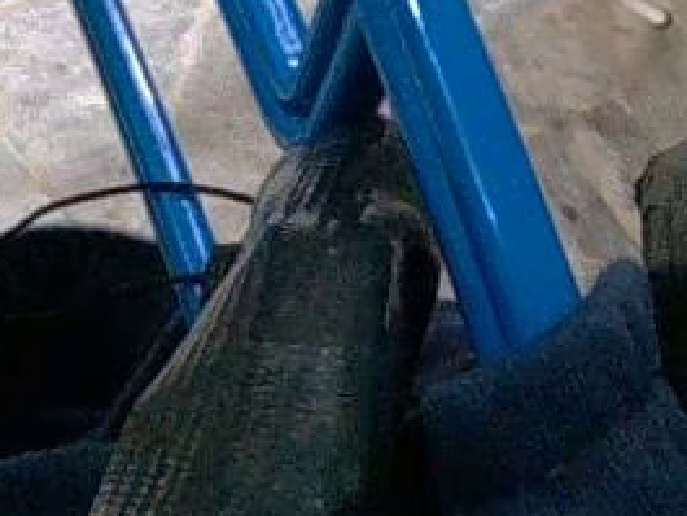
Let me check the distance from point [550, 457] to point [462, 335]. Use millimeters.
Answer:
Straight line: 16 mm.
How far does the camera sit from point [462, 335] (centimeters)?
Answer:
It's roughly 8.7 cm from the lens.
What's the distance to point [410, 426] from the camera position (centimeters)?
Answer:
7.4 cm.
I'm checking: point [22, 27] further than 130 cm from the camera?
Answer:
No.
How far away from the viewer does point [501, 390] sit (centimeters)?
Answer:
Depth: 7.4 cm.
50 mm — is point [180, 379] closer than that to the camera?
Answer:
No.
